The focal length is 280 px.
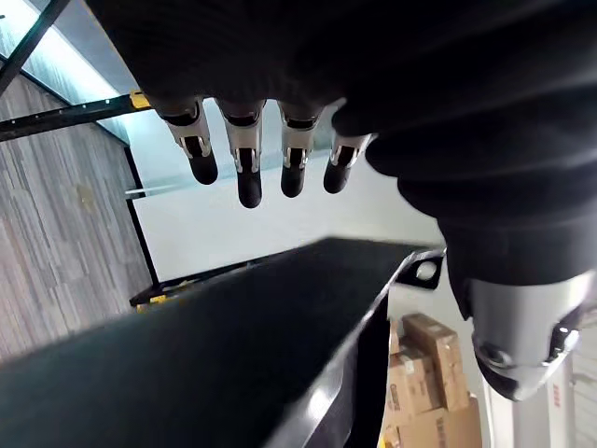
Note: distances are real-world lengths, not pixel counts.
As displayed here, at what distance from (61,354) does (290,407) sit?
7.0 cm

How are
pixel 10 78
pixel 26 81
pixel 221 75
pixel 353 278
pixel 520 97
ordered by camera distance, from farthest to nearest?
pixel 26 81 > pixel 10 78 > pixel 353 278 > pixel 221 75 > pixel 520 97

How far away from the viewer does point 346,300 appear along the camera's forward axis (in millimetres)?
109

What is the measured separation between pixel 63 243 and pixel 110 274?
0.315 m

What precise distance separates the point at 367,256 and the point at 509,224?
0.072 metres

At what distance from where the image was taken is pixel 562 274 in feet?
0.339

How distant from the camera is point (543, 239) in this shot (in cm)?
9.5

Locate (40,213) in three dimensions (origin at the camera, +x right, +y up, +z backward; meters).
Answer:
(-1.028, 0.079, -1.102)

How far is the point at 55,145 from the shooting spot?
130.7 cm

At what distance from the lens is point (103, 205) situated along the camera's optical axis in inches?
61.72

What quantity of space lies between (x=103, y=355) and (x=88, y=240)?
160.1 centimetres

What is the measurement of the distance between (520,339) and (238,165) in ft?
0.574

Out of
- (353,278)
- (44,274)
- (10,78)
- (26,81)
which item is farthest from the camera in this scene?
(26,81)

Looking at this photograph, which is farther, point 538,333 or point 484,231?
point 538,333

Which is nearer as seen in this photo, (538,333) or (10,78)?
(538,333)

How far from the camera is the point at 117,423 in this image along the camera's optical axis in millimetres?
63

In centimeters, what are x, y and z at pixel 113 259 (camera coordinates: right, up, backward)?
(-102.0, -13.6, -151.5)

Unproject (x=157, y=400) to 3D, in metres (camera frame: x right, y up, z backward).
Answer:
(-0.035, -0.040, -0.068)

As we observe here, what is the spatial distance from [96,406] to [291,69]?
0.089 meters

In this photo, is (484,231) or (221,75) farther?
(484,231)

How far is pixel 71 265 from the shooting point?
1194 mm

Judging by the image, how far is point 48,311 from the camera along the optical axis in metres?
1.005

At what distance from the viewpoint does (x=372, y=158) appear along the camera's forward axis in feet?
0.298
